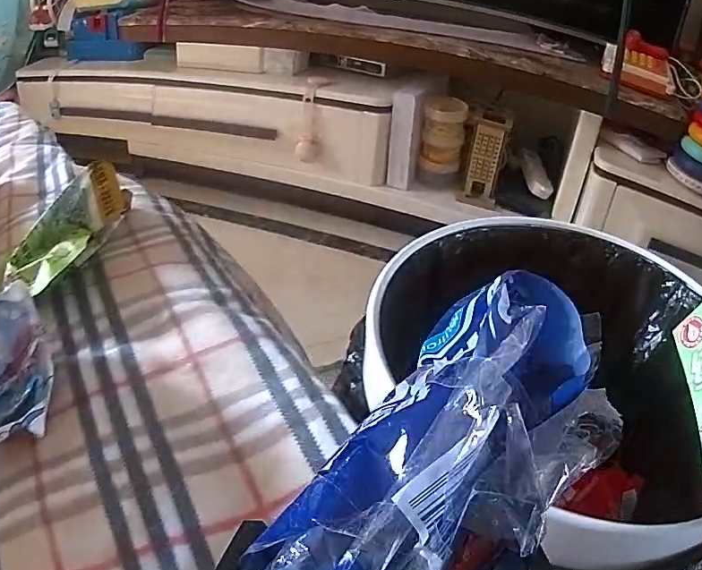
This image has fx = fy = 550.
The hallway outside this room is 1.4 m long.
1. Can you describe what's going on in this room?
A blue plastic wrapper is being held over an open bin in what looks like a living room. Plaid fabric with a few packets on it fills the left side, and a long, pale cabinet with drawers and assorted items stands in the background.
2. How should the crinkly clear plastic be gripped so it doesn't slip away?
Pinch a bunched-up part firmly.
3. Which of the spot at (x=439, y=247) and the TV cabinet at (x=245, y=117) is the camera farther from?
TV cabinet at (x=245, y=117)
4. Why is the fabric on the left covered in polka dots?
It isn't polka-dotted; the fabric has a plaid pattern of stripes.
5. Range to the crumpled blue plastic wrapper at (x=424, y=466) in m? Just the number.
0.094
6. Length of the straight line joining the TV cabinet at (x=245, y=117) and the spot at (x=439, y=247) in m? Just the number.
1.009
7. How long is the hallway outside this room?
The hallway is 1.4 m long.
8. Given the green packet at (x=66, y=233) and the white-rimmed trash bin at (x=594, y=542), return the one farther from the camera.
green packet
